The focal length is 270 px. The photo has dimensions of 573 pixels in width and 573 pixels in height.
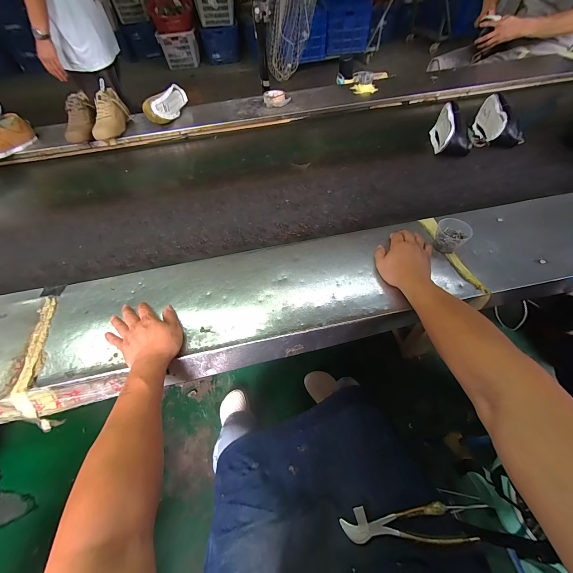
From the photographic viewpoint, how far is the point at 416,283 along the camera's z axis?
0.463 m

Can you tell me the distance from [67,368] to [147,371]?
0.197 m

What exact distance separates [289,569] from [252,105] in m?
1.363

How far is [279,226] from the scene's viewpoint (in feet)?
2.309

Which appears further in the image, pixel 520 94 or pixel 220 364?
pixel 520 94

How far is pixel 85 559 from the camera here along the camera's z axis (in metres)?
0.227

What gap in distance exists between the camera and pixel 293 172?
854 mm

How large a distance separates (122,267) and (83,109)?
76.0 cm

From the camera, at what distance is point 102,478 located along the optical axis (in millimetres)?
278

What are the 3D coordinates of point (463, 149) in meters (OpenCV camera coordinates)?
(0.535, -0.413, 0.814)

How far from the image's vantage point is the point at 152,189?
0.828 meters

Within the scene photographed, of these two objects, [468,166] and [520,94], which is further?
[520,94]

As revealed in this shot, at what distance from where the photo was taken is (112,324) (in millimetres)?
509

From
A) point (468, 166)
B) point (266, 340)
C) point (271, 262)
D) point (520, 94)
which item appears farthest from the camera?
point (520, 94)

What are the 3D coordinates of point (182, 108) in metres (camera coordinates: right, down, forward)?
(-0.438, -0.751, 1.135)

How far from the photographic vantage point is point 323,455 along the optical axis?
0.542 m

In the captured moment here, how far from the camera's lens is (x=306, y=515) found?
46.6cm

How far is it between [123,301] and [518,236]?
0.833 metres

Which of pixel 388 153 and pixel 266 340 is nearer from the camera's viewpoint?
pixel 266 340

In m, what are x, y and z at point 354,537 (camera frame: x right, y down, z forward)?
(0.110, 0.405, 0.435)

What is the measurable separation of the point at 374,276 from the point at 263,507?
1.524 ft

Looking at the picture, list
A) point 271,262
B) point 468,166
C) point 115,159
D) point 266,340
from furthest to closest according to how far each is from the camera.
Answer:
point 115,159
point 468,166
point 271,262
point 266,340

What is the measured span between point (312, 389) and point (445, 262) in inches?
28.16
